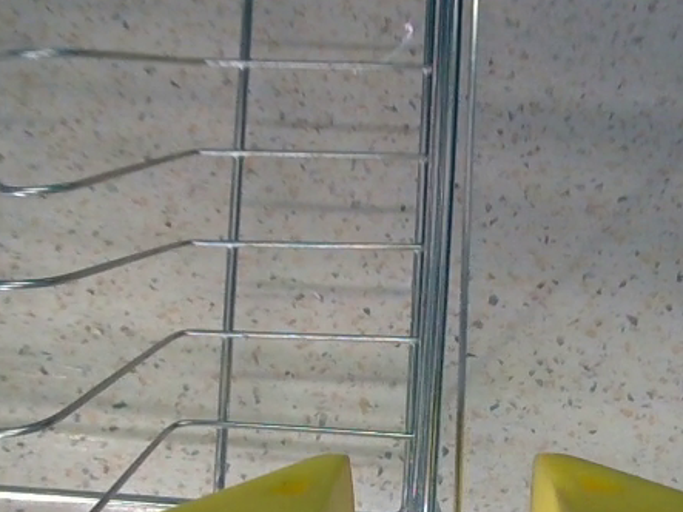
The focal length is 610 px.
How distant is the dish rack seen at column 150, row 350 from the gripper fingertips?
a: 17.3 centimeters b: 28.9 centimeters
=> a
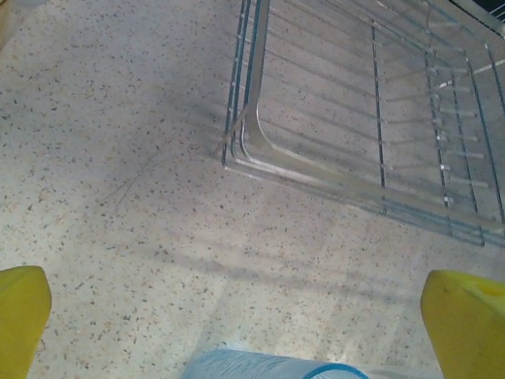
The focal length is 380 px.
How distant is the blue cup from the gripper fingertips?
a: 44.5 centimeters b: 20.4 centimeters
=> b
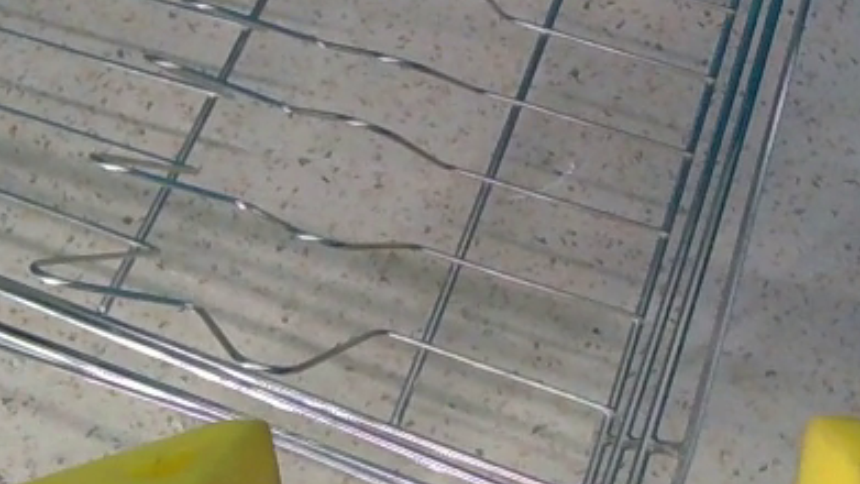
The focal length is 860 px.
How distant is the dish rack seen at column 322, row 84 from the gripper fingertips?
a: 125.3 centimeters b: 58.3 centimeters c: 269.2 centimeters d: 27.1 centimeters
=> d
